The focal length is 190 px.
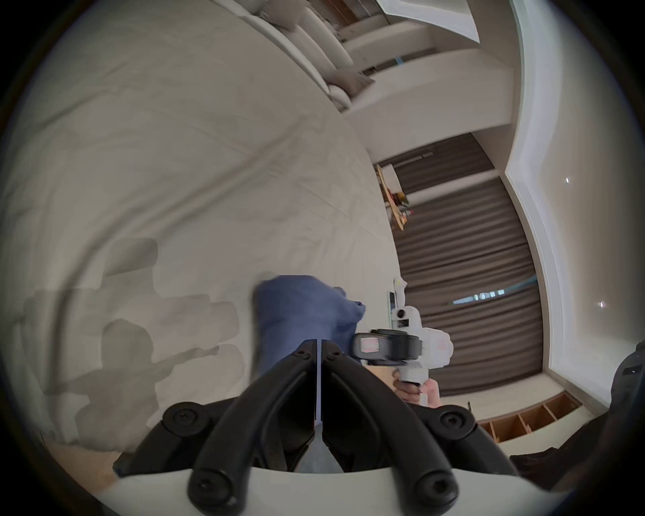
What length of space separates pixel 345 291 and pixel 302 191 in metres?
0.211

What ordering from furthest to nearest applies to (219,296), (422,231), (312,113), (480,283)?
(422,231), (480,283), (312,113), (219,296)

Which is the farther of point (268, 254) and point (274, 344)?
point (268, 254)

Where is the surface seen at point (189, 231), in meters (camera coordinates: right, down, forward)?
(-0.124, -0.025, 0.149)

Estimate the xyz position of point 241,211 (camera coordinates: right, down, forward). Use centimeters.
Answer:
(-9.6, -5.6, 20.7)

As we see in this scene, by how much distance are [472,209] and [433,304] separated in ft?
5.574

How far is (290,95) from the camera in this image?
38.4 cm

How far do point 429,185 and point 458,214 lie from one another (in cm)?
74.7

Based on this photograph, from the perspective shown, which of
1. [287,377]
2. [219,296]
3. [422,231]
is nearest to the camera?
[287,377]

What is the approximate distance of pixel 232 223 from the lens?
0.194 m

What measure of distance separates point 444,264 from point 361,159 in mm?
2538

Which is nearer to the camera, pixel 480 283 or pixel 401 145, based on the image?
pixel 401 145

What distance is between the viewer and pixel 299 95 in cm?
43.5

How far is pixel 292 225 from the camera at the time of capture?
284 mm

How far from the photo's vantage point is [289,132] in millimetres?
334

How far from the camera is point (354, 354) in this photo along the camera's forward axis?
0.214 metres

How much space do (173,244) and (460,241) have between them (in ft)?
10.924

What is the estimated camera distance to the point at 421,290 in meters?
2.768

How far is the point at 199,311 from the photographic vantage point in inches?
5.62

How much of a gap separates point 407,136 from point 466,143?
219.4 centimetres

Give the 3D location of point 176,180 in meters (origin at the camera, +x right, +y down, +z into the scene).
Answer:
(-0.142, -0.076, 0.140)

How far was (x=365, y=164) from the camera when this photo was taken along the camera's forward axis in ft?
2.914
